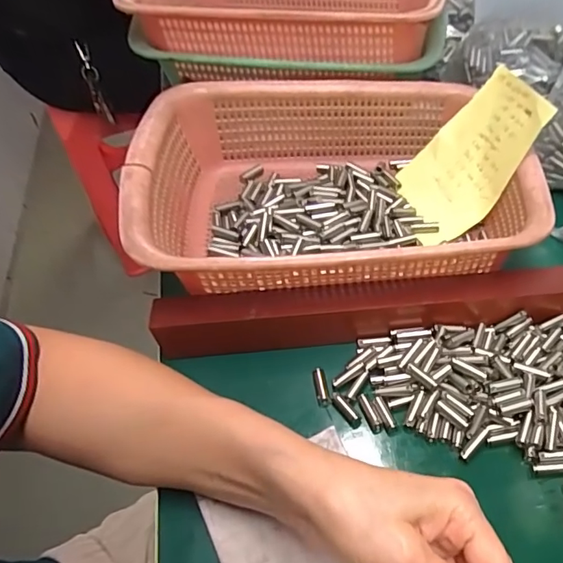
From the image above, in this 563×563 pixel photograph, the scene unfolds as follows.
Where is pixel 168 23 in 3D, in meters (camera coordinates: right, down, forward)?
(-0.086, -0.218, 0.488)

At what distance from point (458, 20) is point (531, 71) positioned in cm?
14.7

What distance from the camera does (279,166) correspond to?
1.632 feet

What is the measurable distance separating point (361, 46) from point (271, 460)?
1.258 ft

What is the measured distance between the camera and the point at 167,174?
1.382 feet

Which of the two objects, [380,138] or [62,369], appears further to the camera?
[380,138]

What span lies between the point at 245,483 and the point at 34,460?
0.324 m

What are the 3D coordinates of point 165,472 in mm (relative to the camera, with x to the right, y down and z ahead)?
(-59, 105, 275)

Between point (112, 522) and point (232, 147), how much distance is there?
38.9 centimetres

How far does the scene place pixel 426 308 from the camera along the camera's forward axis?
0.343 m

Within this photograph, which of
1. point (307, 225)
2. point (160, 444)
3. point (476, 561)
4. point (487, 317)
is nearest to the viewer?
point (476, 561)

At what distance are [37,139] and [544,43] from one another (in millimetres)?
1403

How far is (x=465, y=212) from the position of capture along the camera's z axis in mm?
404

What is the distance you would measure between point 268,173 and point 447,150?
0.168 metres

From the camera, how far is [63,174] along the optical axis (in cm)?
160.8

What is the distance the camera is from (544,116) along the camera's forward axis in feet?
1.155

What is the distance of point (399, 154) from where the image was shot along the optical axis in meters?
0.491

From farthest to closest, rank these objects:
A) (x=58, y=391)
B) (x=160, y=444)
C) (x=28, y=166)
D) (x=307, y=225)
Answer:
(x=28, y=166) → (x=307, y=225) → (x=58, y=391) → (x=160, y=444)

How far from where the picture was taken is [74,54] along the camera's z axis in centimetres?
111.6

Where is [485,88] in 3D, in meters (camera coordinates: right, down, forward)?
(0.185, -0.171, 0.428)

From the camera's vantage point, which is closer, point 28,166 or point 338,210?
point 338,210

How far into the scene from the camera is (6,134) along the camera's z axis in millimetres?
1517

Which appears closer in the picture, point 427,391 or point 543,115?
point 427,391
